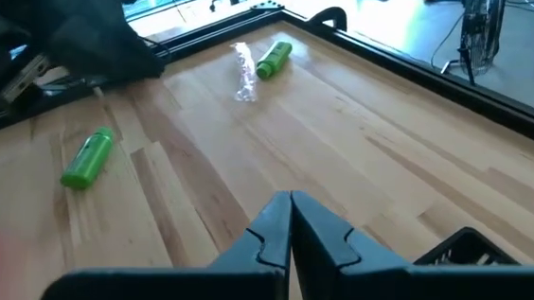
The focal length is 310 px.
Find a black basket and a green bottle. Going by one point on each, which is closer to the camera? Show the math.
Black basket: at (465, 249), depth ~ 22.7 cm
Green bottle: at (80, 173), depth ~ 37.9 cm
Comparison: 22.7 < 37.9
Closer: black basket
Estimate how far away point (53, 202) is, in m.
0.383
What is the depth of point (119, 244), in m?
0.324
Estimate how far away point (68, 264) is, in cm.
31.5
